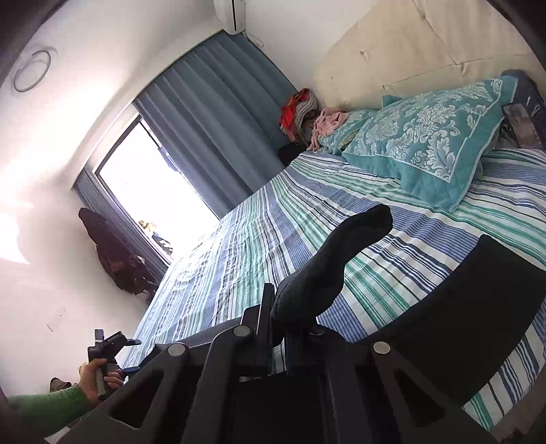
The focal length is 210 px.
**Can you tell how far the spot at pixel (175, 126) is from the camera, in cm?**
207.7

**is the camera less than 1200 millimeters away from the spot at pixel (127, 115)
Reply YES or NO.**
NO

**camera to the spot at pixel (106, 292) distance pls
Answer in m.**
1.910

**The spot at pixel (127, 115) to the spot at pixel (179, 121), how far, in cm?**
88.6

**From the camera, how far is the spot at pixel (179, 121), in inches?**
80.2

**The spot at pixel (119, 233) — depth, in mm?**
2208

